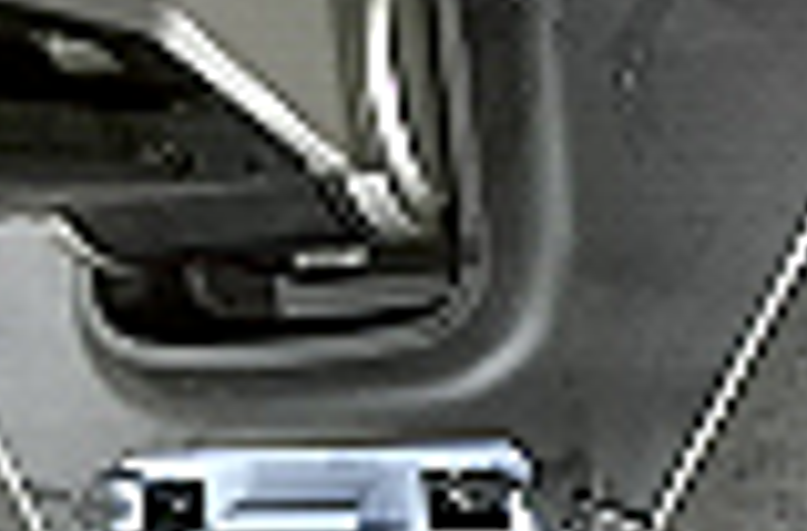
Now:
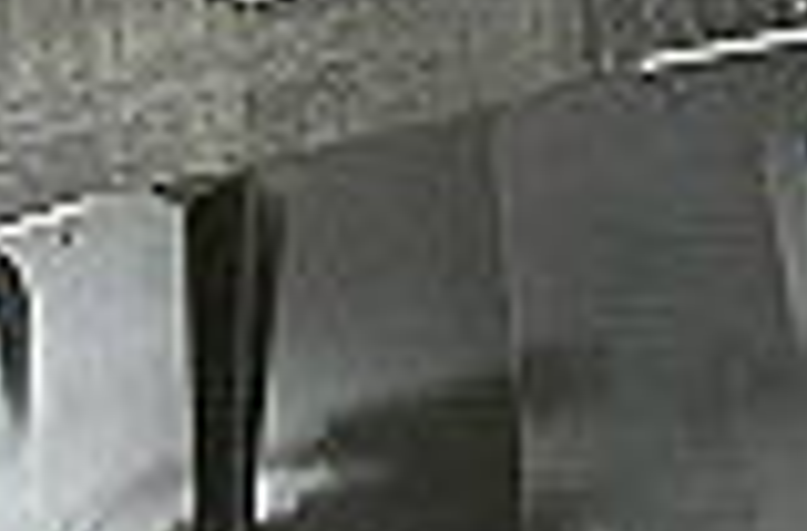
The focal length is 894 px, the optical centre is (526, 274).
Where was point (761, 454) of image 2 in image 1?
out of view
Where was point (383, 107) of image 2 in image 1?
out of view
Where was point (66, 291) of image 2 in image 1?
out of view
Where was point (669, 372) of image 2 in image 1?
out of view
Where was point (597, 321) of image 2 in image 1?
out of view
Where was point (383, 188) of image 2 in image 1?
out of view
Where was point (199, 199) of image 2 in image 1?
out of view
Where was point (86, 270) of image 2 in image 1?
out of view
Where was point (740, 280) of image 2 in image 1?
out of view
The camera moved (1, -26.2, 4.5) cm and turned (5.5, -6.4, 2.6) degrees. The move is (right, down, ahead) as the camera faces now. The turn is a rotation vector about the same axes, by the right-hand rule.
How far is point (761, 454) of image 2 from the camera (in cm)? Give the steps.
Same point in image 1: out of view, so can't triangulate
Estimated depth ≈ 35.4 cm
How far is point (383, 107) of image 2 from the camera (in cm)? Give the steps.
Same point in image 1: out of view, so can't triangulate
Estimated depth ≈ 75.2 cm
